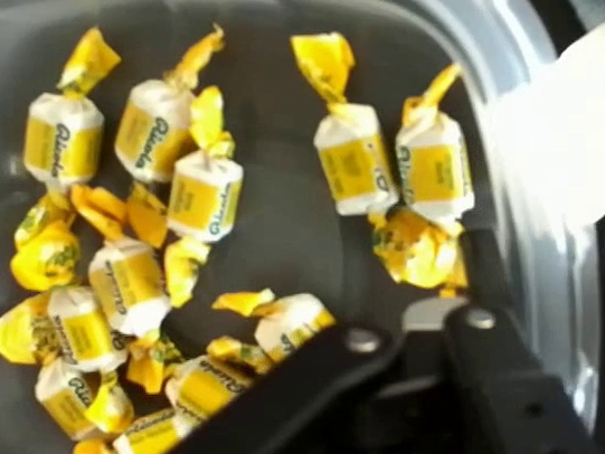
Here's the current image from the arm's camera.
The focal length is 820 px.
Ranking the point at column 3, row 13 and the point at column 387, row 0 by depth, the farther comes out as the point at column 3, row 13.
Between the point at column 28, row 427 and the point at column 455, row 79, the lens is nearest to the point at column 455, row 79.
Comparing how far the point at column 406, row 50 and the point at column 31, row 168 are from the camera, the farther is the point at column 31, row 168.
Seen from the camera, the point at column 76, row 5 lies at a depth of 198mm.
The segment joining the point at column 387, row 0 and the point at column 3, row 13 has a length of 92mm.
